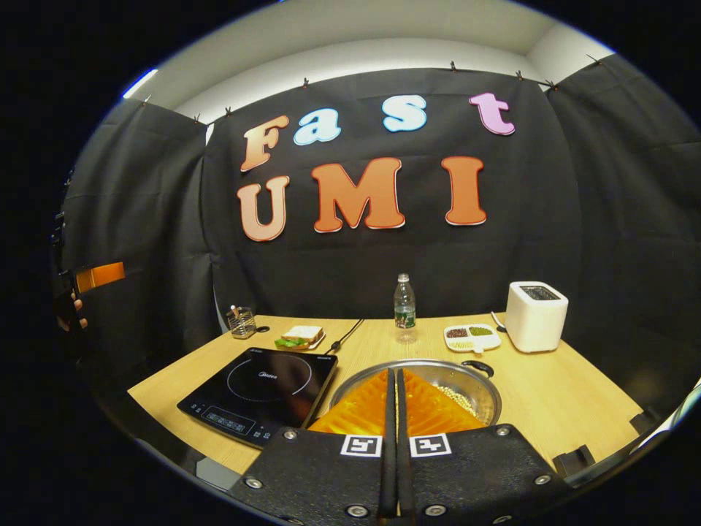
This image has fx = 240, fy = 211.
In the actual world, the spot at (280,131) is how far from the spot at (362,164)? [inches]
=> Just about 22.3 in.
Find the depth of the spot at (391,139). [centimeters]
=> The depth is 88.6 cm.
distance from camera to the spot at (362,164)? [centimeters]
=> Depth: 93.1 cm.
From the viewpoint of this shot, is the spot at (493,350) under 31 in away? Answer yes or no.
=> yes
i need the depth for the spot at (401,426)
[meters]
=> The spot at (401,426) sits about 0.079 m away.
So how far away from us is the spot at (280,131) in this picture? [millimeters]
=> Around 1047 mm.
